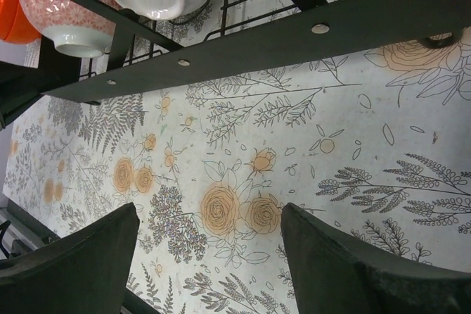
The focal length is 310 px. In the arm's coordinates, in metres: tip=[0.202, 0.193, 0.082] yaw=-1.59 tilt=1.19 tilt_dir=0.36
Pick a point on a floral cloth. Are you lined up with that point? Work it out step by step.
Floral cloth: pixel (359, 135)
Spot straight below the gripper: (287, 212)
Gap right in the picture ≈ 0.049 m
Gap up in the picture ≈ 0.044 m
Picture right, in the arm's axes = (cos(yaw), sin(yaw)) = (cos(-1.59), sin(-1.59)) = (-0.019, -1.000)
Picture up, in the arm's axes = (-sin(yaw), cos(yaw)) = (1.000, -0.019)
Move = gap right * picture right + gap up * picture up = 0.049 * (-0.019, -1.000) + 0.044 * (1.000, -0.019) = (0.043, -0.050) m
Goal = tip + move = (0.202, 0.193) + (0.043, -0.050) = (0.245, 0.143) m
Distance to move = sqrt(0.043^2 + (-0.050)^2) = 0.066 m
Lined up (within 0.02 m)? 0.066 >= 0.02, so no
